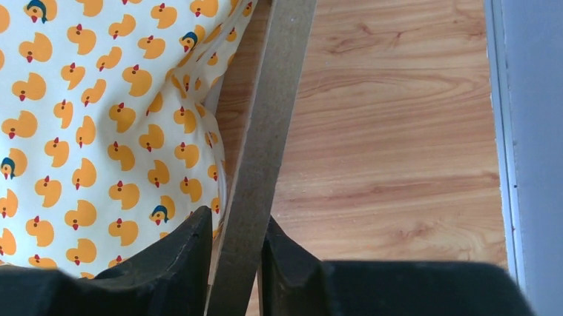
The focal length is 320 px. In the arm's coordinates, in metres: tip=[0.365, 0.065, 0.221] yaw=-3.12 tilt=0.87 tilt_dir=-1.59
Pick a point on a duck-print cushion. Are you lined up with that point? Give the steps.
Duck-print cushion: pixel (78, 163)
Where the gripper would land, going straight down: (232, 214)
Offset right in the picture: about -0.082 m
Offset up in the picture: about 0.025 m
Picture right, in the arm's axes = (cos(yaw), sin(yaw)) = (cos(-3.12), sin(-3.12)) = (-1.000, -0.022)
Picture up, in the arm's axes = (-sin(yaw), cos(yaw)) = (0.022, -1.000)
Move = offset right * picture right + offset up * picture up = -0.082 * (-1.000, -0.022) + 0.025 * (0.022, -1.000) = (0.083, -0.023) m
Target = tip + move = (0.365, 0.065) + (0.083, -0.023) = (0.448, 0.042) m
Distance to move = sqrt(0.083^2 + (-0.023)^2) = 0.086 m
Lined up (within 0.02 m)? 0.086 >= 0.02, so no
